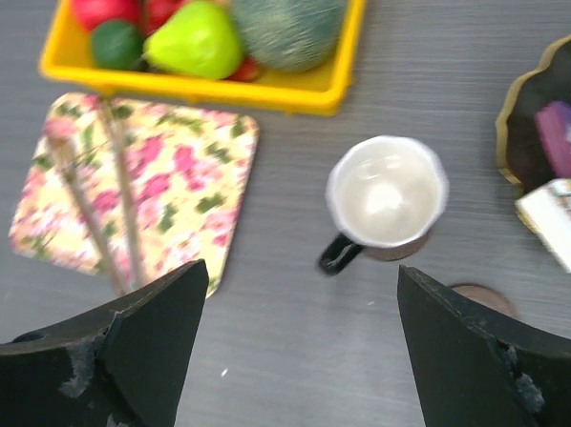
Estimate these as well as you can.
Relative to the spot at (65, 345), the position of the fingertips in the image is higher.
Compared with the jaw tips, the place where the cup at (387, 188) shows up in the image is higher.
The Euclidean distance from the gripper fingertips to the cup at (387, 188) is 17.3 cm.
